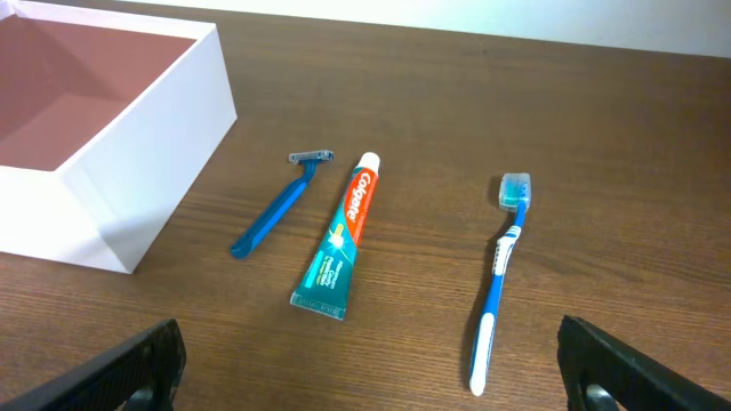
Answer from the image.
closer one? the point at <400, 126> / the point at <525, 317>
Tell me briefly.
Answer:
Going with the point at <525, 317>.
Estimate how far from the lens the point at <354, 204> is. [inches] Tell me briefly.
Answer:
The camera is 11.0 in from the point at <354, 204>.
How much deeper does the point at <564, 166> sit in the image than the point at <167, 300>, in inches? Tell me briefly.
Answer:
By about 4.3 in.
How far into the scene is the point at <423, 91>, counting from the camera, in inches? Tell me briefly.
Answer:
Its depth is about 16.9 in.
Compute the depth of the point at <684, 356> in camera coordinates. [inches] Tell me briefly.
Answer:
Roughly 9.0 in.
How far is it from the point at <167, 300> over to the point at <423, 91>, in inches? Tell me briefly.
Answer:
That's roughly 13.2 in.
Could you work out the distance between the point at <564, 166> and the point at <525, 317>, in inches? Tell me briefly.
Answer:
Roughly 6.9 in.
